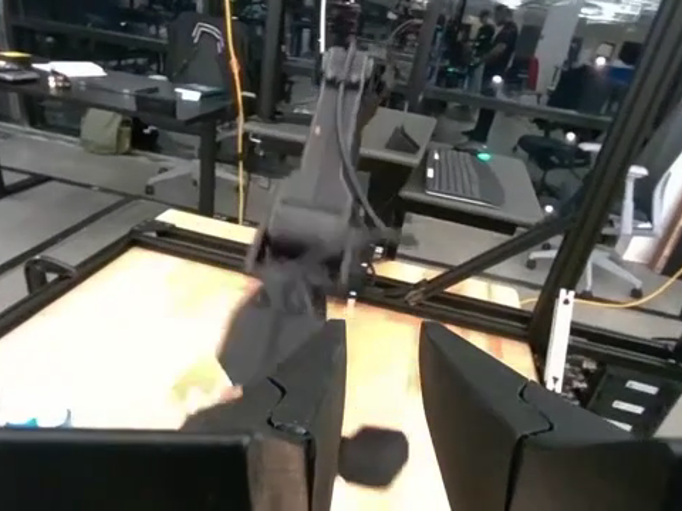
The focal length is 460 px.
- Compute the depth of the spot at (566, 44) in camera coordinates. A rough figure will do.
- 3.3 m
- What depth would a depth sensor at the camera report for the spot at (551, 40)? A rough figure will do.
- 3.3 m
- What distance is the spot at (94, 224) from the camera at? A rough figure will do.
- 2.7 m
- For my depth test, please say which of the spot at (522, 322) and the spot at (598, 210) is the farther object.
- the spot at (522, 322)
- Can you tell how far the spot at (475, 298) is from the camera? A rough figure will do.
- 0.8 m
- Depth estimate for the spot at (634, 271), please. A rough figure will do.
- 3.2 m
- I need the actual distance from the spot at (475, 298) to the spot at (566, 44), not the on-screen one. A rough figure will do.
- 3.3 m
